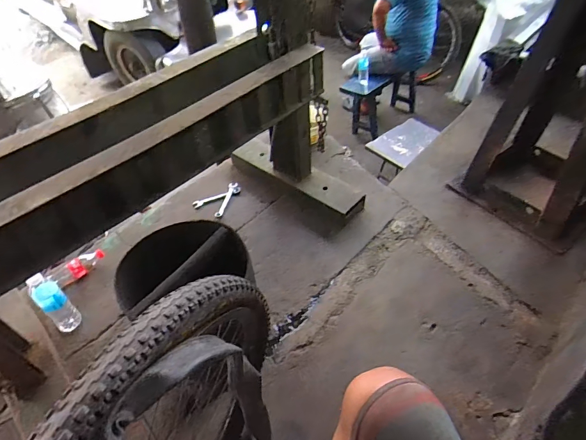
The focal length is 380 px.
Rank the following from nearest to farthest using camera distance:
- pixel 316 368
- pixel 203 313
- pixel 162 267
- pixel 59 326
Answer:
pixel 203 313 → pixel 162 267 → pixel 316 368 → pixel 59 326

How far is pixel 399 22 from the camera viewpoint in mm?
2457

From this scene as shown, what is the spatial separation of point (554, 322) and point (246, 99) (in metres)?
0.946

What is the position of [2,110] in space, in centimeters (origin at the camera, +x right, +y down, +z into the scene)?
(-154.1, -58.0, 201.6)

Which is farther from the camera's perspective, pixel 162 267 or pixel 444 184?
pixel 444 184

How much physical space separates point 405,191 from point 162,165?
0.879 meters

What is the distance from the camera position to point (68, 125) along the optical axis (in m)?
0.851

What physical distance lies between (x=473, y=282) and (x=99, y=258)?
1.158m

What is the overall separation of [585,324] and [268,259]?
2.694ft

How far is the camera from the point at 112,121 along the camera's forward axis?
88.0cm

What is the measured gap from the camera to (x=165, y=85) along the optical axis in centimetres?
94.7

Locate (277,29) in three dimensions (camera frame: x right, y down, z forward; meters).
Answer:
(-0.042, -0.512, 1.022)

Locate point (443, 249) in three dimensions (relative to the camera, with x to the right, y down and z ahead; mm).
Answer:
(472, 93, 1189)

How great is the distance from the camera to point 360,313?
106.4 cm

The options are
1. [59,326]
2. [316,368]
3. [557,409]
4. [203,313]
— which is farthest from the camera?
[59,326]

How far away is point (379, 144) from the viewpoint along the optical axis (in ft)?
6.702

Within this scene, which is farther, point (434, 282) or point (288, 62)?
point (434, 282)

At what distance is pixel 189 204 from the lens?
139.4 centimetres

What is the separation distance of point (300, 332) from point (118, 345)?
713 millimetres

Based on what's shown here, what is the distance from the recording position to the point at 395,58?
2.589 metres

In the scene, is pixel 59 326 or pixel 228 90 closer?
pixel 228 90

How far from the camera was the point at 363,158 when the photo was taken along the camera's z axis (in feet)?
9.262

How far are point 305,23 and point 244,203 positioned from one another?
649 mm
